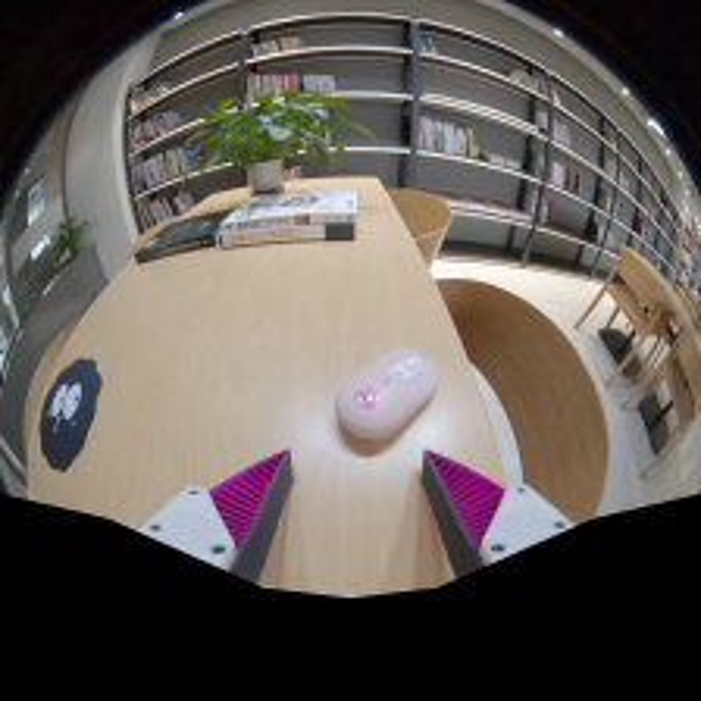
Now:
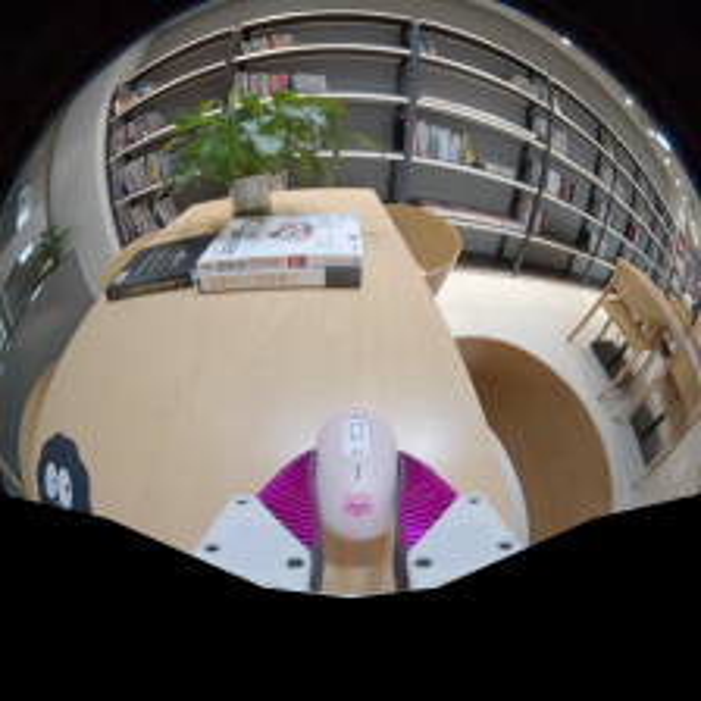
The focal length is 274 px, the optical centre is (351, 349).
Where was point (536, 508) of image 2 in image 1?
[527, 444]
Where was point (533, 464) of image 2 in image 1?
[520, 399]
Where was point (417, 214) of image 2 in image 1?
[417, 196]
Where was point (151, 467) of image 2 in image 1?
[166, 361]
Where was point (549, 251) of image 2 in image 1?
[557, 242]
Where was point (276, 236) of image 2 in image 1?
[287, 205]
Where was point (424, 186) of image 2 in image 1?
[431, 179]
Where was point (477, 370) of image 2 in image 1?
[462, 314]
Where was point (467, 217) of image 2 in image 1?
[474, 208]
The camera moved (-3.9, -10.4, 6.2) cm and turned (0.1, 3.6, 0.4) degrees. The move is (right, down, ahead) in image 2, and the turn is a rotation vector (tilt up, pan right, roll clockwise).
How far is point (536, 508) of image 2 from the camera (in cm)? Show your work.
Same point in image 1: (527, 444)
Lens distortion: too large to triangulate
Depth by eye: about 29.4 cm
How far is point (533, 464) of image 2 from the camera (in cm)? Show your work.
Same point in image 1: (520, 399)
Lens distortion: too large to triangulate
Depth by eye: about 33.3 cm
